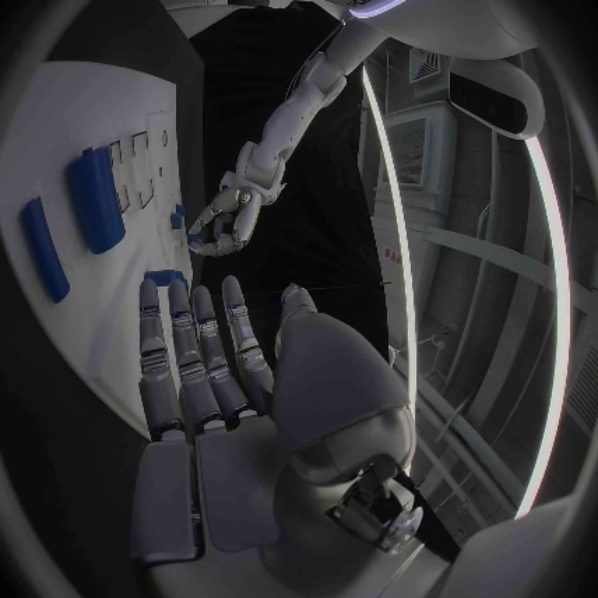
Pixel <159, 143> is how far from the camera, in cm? 19.6 centimetres.
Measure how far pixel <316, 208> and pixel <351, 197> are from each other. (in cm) Estimated: 28.5 centimetres.
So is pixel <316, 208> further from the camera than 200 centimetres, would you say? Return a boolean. False
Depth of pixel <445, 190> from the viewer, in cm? Somewhere near 178.5 centimetres.
